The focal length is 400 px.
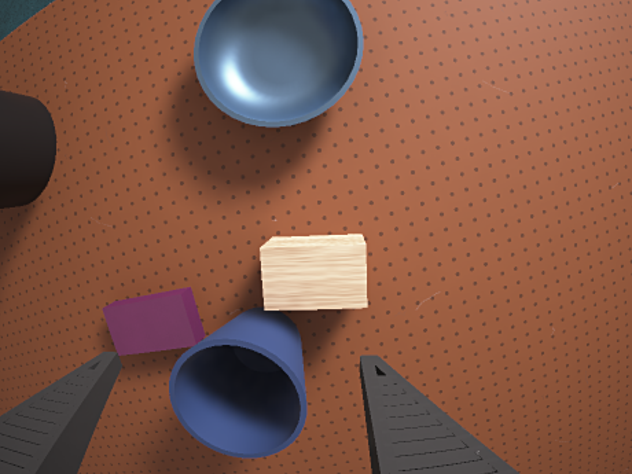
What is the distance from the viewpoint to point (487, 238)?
234 mm

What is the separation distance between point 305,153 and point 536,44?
17.0 centimetres

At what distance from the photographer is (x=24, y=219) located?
0.832 feet

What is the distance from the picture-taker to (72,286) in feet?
0.846

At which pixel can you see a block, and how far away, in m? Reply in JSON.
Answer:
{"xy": [313, 272], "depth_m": 0.205}

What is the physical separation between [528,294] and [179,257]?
0.231 m

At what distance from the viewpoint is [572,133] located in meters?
0.220

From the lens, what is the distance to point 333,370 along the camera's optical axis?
0.253m

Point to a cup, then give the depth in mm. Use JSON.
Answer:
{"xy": [243, 386], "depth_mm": 233}

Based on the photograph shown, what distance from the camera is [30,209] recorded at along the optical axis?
0.252 meters

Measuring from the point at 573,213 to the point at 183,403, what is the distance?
26.3 centimetres

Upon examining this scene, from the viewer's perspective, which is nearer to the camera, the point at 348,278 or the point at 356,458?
the point at 348,278

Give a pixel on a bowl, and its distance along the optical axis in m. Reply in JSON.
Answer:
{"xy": [278, 52], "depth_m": 0.222}

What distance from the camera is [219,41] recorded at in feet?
0.706

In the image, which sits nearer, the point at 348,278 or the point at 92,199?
the point at 348,278

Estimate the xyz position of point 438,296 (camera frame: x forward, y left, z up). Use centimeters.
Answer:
(24.2, -7.7, -3.7)

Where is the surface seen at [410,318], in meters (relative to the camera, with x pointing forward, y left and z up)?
(0.245, -0.059, -0.051)

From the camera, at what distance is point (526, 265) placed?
23.5cm

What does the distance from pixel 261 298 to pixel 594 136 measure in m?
0.249
